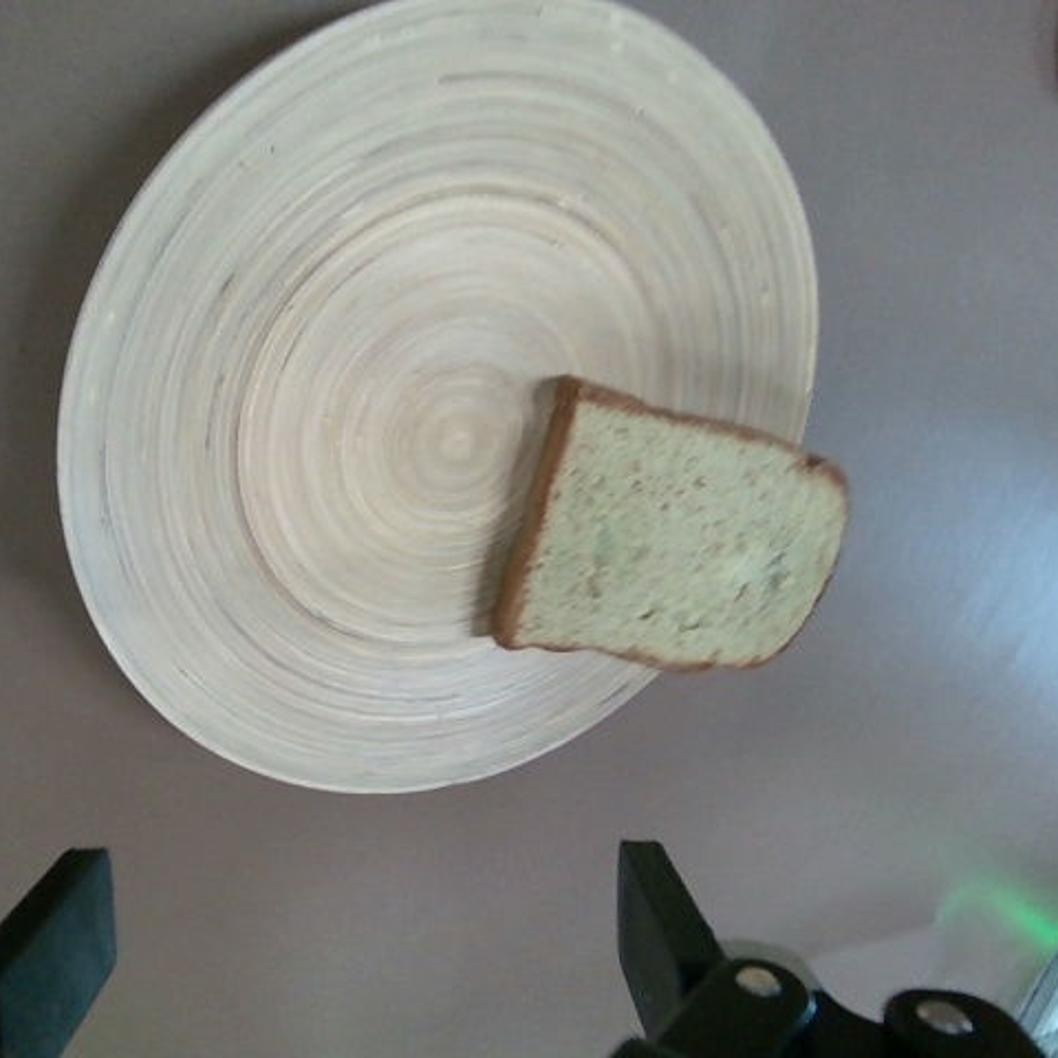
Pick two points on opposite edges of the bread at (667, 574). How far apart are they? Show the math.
Real size ≈ 10.9 cm
Opposite edges: (643, 662), (712, 421)
Size in pixels = √((712 - 643)² + (662 - 421)²) = 251 px
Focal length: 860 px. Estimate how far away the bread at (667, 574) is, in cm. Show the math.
Distance from the camera = focal length × real size / size in pixels = 860 × 10.9 / 251 = 37.3 cm
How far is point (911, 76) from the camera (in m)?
0.368
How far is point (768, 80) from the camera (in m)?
0.344
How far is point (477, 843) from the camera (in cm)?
46.8
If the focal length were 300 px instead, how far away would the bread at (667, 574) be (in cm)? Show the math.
Distance from the camera = focal length × real size / size in pixels = 300 × 10.9 / 251 = 13.0 cm
